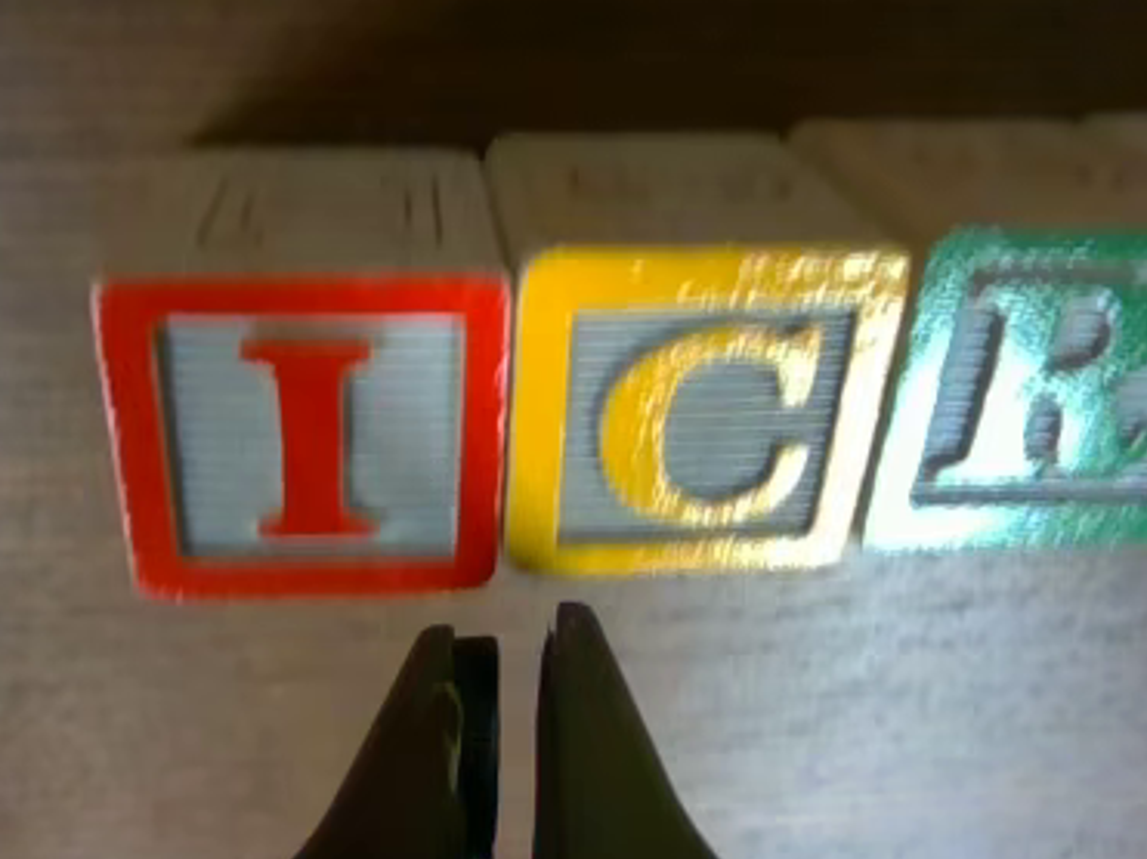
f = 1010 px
Prompt: Were the wrist camera rolled upside down about its lens axis, would the plain-topped wooden cube at (x=709, y=273) show up to the right or left of the red-faced cube at (x=304, y=325)?
Response: left

Prompt: After a 90-degree clockwise rotation of the image, is the plain-topped wooden cube at (x=709, y=273) positioned above or below the red-faced cube at (x=304, y=325)?
Response: below

